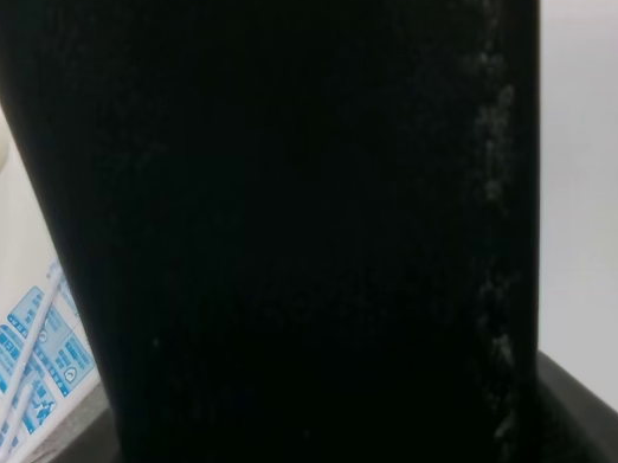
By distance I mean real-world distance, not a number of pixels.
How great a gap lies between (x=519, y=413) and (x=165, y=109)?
0.060 metres

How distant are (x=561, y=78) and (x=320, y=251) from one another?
276mm

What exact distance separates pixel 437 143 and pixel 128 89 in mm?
34

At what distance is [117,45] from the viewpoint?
76 millimetres

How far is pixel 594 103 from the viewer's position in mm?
322

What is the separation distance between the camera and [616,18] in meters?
0.323

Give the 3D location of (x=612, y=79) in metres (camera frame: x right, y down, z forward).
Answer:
(0.135, -0.067, 0.321)

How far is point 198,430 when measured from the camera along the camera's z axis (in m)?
0.091

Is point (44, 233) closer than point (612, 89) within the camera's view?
No

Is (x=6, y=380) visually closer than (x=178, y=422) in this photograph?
No

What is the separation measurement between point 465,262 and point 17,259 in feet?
1.200

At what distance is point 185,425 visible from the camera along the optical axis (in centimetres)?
9.1

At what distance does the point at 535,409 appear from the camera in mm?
95

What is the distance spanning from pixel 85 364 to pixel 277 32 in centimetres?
29.3

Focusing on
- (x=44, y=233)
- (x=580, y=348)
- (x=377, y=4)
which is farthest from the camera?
(x=44, y=233)

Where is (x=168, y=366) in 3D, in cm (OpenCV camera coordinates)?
(-1.7, 1.7, 8.9)

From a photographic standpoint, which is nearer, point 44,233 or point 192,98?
point 192,98

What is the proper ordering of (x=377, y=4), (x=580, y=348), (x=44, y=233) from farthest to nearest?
(x=44, y=233) → (x=580, y=348) → (x=377, y=4)

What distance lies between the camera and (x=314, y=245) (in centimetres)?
8.5

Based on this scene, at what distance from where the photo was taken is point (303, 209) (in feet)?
0.274

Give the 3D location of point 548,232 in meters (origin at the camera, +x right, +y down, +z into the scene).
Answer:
(0.107, 0.001, 0.322)

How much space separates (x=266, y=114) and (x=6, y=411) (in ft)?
1.058

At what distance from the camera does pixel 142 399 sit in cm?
9.0
